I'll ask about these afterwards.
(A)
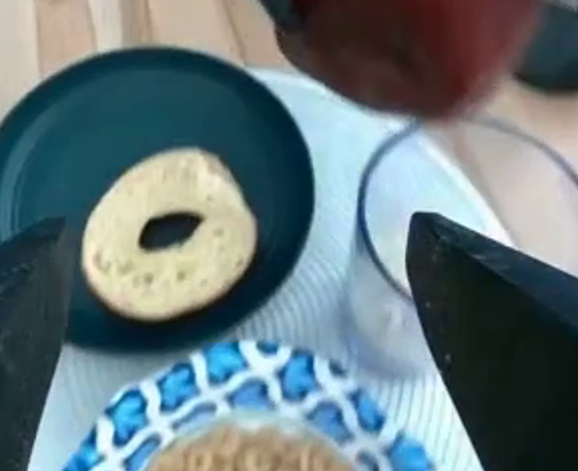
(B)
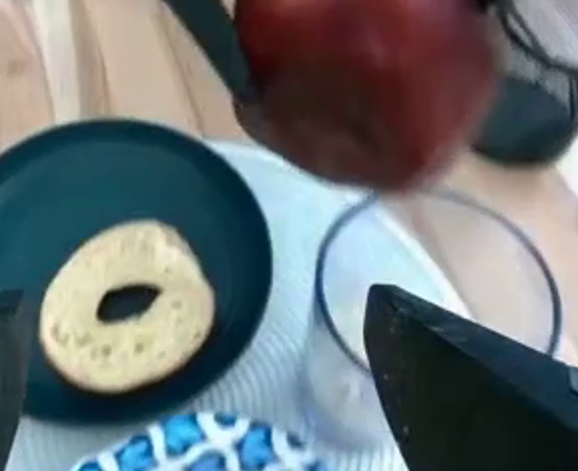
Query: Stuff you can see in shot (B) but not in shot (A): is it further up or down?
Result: up
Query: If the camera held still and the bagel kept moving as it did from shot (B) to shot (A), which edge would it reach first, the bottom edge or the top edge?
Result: the top edge
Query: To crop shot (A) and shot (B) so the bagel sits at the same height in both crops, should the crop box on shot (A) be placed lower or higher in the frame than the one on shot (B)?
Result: higher
